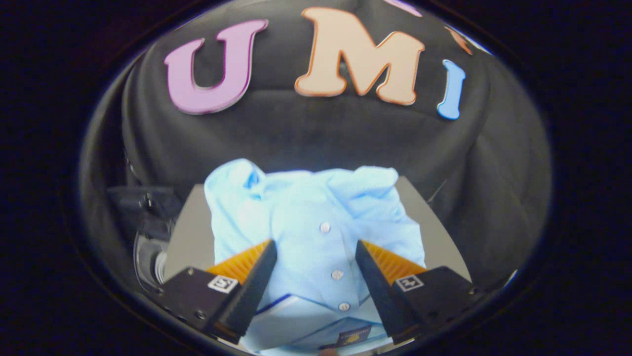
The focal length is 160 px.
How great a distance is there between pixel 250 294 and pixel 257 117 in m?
0.426

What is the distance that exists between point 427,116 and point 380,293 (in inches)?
23.94

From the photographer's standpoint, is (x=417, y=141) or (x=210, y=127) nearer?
(x=210, y=127)

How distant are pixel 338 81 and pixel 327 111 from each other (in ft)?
0.322

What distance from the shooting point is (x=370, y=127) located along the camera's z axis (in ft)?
1.434

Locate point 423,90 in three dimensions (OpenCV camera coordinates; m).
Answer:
(0.333, -0.345, 0.352)

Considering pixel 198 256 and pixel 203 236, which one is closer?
pixel 198 256

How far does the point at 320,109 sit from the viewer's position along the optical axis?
1.227ft

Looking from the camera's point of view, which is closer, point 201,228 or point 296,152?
point 201,228

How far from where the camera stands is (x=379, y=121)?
42.8 cm

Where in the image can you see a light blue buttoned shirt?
(316, 217)

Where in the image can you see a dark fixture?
(143, 205)

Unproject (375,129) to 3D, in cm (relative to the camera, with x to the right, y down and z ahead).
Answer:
(16.5, -19.1, 44.3)

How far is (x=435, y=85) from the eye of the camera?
33.5 centimetres

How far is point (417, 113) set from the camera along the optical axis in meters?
0.419

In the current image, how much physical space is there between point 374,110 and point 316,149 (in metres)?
0.218

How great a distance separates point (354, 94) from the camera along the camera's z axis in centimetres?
35.3

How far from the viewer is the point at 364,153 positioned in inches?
19.85

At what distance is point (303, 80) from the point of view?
1.002ft
